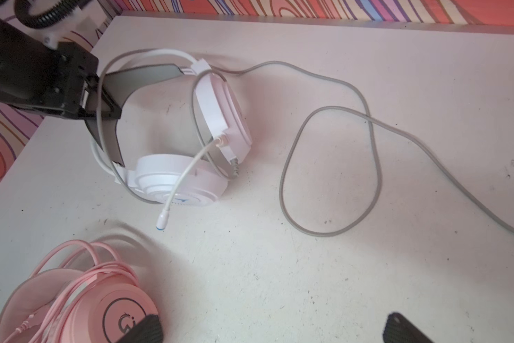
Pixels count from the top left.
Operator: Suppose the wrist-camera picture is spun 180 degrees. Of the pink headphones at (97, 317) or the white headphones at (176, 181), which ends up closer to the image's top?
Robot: the pink headphones
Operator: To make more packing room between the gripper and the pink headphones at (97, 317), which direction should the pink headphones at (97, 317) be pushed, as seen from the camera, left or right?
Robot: left
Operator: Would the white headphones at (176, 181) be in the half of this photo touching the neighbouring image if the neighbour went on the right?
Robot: no
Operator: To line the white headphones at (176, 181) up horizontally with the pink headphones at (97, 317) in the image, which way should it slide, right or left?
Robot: left
